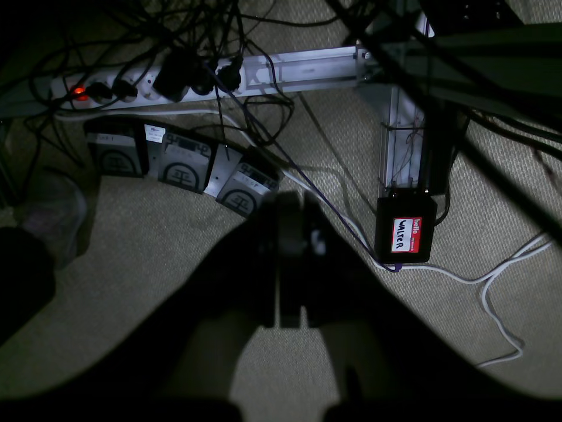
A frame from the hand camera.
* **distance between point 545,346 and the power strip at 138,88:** 46.5 inches
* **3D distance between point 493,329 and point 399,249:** 20.0 inches
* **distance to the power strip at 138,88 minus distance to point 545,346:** -14.6 inches
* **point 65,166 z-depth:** 25.5 inches
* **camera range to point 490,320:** 33.6 inches
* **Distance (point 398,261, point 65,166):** 27.3 inches
